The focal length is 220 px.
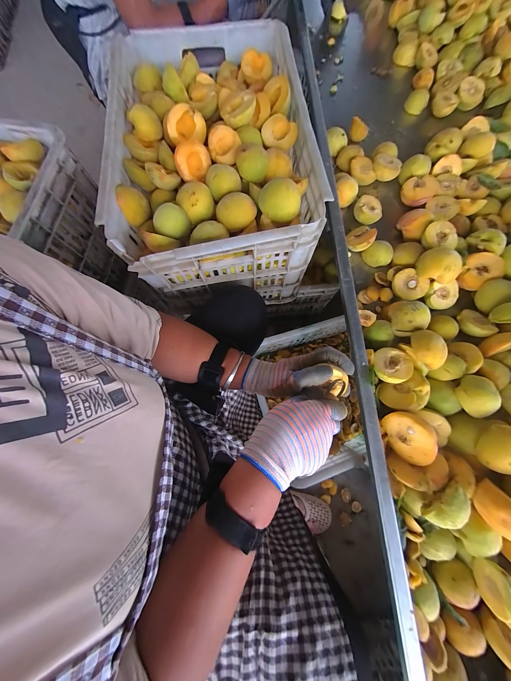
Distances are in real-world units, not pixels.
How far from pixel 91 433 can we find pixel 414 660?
480mm

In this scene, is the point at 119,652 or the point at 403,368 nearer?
the point at 119,652

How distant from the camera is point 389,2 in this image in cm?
74.8

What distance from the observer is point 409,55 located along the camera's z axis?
0.65 m

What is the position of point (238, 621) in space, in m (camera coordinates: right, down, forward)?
(-0.024, 0.381, 0.292)

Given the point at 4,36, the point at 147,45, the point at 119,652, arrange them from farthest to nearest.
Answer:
the point at 4,36 > the point at 147,45 > the point at 119,652

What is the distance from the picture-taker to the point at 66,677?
123 millimetres

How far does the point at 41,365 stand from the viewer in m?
0.16

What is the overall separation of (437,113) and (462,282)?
1.767 feet

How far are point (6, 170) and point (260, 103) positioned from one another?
18.13 inches

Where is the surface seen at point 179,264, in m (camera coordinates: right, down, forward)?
(-0.127, -0.127, 0.360)

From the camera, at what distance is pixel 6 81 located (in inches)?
44.42

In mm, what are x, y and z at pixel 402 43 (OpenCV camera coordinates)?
(450, -911, 660)

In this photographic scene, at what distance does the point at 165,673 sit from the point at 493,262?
73.7 cm

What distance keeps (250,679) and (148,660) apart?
0.20m

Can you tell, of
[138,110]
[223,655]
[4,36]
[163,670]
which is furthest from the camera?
[4,36]

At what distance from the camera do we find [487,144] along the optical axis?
1.675 feet

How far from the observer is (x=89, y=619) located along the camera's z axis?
13.4 centimetres

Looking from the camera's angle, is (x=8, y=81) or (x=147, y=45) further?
(x=8, y=81)

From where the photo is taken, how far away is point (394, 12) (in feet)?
2.27

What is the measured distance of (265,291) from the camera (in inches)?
20.94

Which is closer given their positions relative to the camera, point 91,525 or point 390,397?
point 91,525

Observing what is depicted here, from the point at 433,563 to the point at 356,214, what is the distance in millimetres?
662
